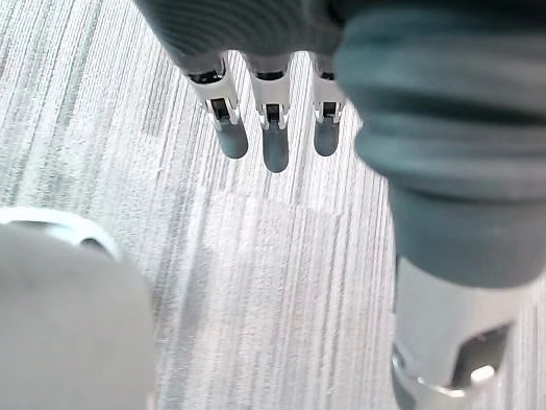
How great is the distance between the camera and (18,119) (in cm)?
47.0

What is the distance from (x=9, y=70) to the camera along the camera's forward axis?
18.77 inches

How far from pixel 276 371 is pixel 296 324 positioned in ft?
0.286

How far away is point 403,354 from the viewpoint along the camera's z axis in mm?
73

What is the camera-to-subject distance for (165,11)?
0.073m

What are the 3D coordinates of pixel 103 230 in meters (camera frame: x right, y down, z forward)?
(-0.254, 0.038, 0.489)

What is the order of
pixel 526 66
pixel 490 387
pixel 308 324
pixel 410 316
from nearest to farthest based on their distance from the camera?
pixel 526 66 < pixel 410 316 < pixel 308 324 < pixel 490 387

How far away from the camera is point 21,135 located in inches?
18.47

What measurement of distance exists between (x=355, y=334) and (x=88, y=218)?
53.2cm

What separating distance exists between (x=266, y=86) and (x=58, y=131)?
0.480 metres

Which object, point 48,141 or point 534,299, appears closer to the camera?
point 48,141

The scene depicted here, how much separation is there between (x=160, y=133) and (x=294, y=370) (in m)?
0.484

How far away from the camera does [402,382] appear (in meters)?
0.081

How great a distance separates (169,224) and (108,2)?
379 millimetres

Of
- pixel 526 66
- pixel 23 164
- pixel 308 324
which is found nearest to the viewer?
pixel 526 66

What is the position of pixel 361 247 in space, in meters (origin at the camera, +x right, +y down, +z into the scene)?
(0.192, 0.092, 0.673)

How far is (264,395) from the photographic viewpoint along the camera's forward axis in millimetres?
549

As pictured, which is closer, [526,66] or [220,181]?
[526,66]

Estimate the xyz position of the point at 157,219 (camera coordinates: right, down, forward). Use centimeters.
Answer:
(-18.5, 2.3, 52.0)

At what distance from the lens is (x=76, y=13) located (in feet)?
1.711

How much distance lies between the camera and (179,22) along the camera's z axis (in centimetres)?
7.8

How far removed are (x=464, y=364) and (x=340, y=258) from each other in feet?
1.946

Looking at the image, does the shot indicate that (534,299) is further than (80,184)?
Yes
